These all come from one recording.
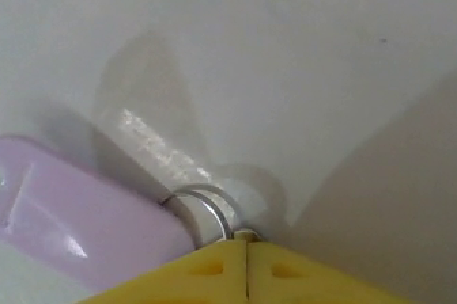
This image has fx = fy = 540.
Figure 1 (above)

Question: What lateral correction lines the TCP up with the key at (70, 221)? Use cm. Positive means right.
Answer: -3.7

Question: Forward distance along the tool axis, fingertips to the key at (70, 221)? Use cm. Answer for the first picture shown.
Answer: 1.5

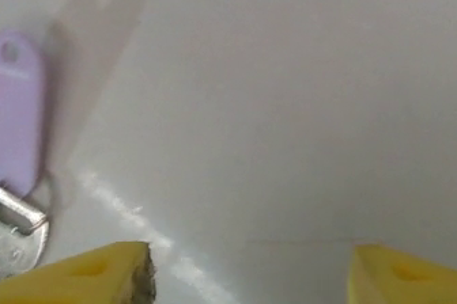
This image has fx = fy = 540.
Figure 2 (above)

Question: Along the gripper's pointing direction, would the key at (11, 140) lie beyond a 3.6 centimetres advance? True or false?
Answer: True.

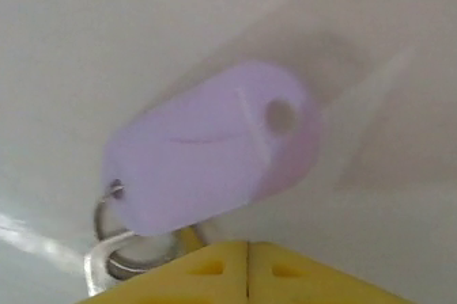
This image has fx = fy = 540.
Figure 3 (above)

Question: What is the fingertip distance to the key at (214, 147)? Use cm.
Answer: 2.4

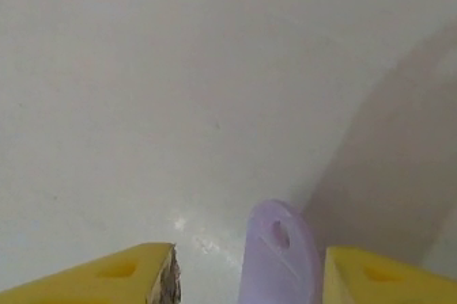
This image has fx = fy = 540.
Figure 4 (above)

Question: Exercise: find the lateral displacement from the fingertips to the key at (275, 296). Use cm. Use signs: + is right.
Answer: +0.6

